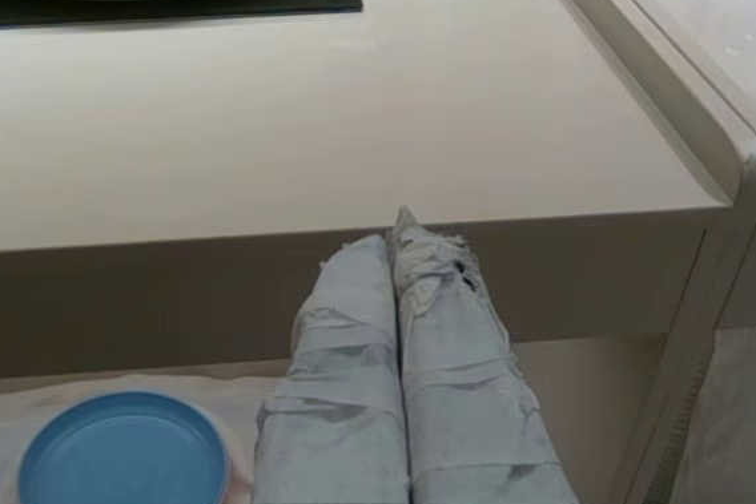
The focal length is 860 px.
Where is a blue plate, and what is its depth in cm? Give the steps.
Position in the image: (125, 462)
Endpoints: (20, 503), (225, 452)
Size in the image = √((225 - 20)² + (503 - 452)²) = 211 px
Physical size ≈ 18.8 cm
Distance = focal length × physical size / size in the image = 860 × 18.8 / 211 = 76.6 cm
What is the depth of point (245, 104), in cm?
52.2
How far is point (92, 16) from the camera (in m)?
0.619
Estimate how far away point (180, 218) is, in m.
0.435
